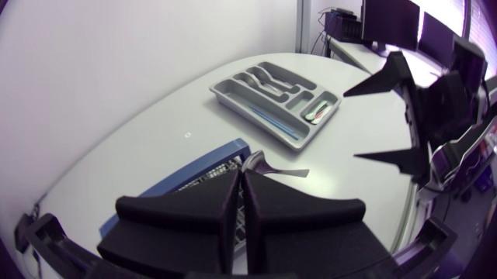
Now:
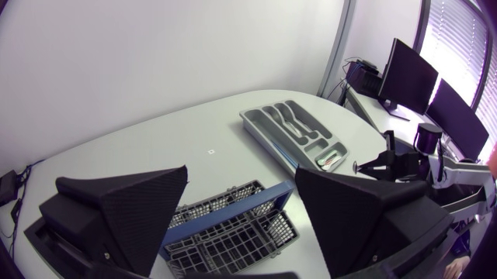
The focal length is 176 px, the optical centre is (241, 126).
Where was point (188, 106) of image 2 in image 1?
[162, 98]
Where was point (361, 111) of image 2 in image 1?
[349, 58]
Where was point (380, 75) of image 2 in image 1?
[358, 19]
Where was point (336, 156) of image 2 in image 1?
[327, 107]
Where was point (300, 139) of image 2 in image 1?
[281, 97]
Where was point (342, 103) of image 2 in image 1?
[328, 56]
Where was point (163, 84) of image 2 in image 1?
[130, 83]
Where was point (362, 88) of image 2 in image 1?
[344, 36]
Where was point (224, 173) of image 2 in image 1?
[203, 152]
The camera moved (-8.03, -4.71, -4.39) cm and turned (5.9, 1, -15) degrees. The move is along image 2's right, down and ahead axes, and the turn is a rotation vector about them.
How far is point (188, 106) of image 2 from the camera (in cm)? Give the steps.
Same point in image 1: (162, 98)
Lens distortion: too large to triangulate
Depth by eye ~ 73.1 cm
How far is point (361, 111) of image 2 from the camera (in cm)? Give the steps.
Same point in image 1: (349, 58)
Lens distortion: too large to triangulate
Depth by eye ~ 101.1 cm
